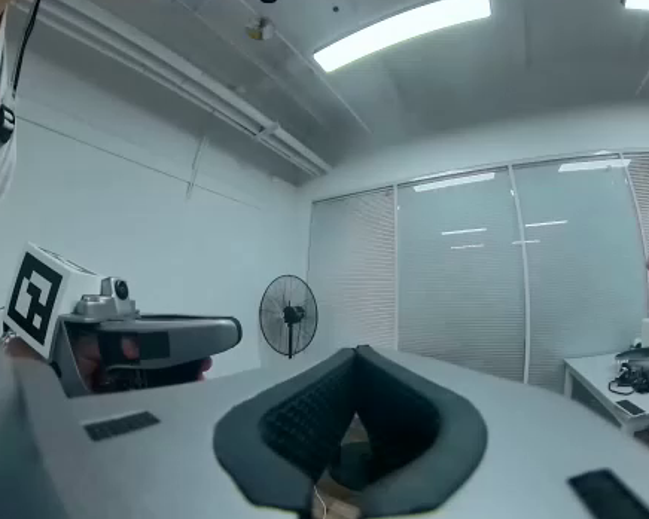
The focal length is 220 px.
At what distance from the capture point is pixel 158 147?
1.578 m

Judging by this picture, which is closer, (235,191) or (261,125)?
(261,125)

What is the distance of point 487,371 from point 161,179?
120.34 inches

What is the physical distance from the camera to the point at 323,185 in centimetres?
266.3

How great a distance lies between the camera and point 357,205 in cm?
234.3

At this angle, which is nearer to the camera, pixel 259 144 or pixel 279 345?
pixel 279 345

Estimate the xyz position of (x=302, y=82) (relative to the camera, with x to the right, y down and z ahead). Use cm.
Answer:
(-29.8, -200.0, 214.5)

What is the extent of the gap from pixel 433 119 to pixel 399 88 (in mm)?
643

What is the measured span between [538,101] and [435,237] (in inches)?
69.17

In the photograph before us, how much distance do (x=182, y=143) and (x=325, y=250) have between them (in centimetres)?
177.9

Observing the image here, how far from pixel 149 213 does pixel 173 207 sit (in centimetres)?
20.2

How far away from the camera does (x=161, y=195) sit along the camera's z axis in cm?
161.4

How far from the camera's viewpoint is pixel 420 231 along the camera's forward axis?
1.916 m

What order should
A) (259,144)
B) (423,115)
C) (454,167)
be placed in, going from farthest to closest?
(259,144) > (423,115) > (454,167)

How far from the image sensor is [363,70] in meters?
1.975

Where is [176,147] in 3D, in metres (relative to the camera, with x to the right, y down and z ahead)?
(-1.328, -0.942, 1.697)

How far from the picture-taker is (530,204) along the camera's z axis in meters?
1.361

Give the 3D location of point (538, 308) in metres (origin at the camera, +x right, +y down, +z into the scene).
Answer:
(1.607, 0.420, 1.279)

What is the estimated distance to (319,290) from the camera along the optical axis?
2.510 meters

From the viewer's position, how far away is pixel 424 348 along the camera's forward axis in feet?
5.853

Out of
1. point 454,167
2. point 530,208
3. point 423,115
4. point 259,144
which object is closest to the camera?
point 530,208

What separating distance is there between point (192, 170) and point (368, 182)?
1733mm

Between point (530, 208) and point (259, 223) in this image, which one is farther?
point (259, 223)
